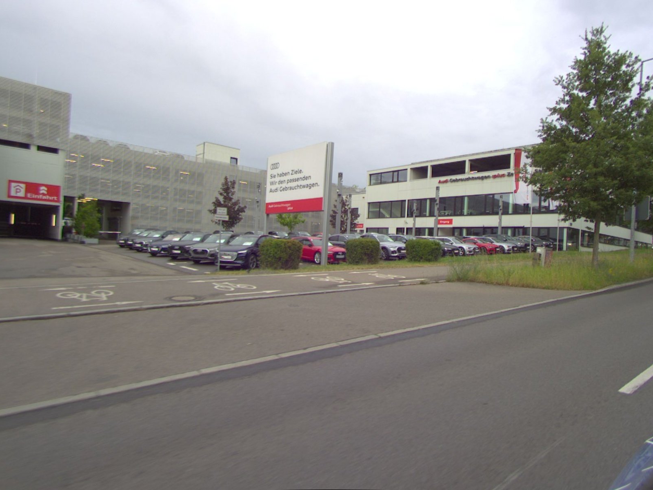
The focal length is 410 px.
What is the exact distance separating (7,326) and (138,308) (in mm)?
1871

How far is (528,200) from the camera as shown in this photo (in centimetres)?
2991

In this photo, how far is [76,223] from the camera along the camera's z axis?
47154 mm

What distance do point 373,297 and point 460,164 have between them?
5270 cm

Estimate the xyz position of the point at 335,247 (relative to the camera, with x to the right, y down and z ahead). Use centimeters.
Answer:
(54, 15, 2269)

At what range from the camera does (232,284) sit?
10.5 meters

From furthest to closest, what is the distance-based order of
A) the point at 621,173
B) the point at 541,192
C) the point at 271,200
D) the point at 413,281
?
1. the point at 271,200
2. the point at 541,192
3. the point at 621,173
4. the point at 413,281

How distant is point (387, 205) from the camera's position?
6780 cm

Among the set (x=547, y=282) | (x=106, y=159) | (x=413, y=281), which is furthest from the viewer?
(x=106, y=159)

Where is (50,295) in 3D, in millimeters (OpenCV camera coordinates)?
(-5524, 970, 8239)

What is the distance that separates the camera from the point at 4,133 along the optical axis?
46.2 metres

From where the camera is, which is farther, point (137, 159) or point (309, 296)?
point (137, 159)

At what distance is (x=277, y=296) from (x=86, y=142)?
174 feet

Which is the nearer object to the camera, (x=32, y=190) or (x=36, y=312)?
(x=36, y=312)

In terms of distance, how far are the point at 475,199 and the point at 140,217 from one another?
50.0 meters

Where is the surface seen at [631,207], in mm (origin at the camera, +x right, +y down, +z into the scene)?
(14164, -1678, 18562)

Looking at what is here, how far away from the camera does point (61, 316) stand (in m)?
6.69

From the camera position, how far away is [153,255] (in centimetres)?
2585

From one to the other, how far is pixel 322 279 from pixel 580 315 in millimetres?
6560

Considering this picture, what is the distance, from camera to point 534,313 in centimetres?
863

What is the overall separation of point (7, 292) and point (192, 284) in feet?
11.9

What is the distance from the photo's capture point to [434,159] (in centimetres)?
5602

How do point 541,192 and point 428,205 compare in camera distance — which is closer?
point 541,192
